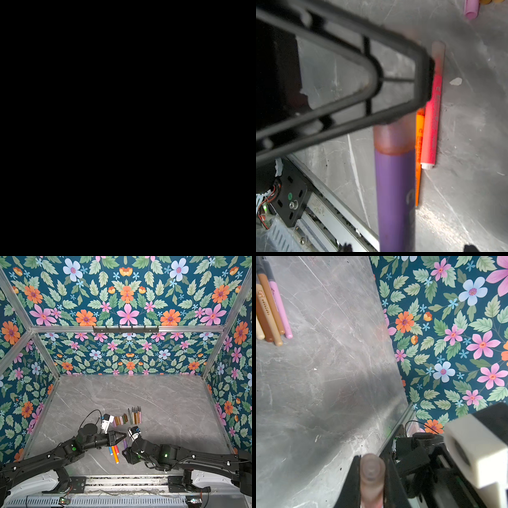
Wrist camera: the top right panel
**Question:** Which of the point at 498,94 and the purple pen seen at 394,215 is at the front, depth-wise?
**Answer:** purple pen seen at 394,215

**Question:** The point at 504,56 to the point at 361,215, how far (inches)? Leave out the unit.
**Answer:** 9.3

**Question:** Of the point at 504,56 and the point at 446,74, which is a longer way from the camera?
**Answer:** point at 446,74

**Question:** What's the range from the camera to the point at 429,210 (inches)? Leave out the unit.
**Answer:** 8.3

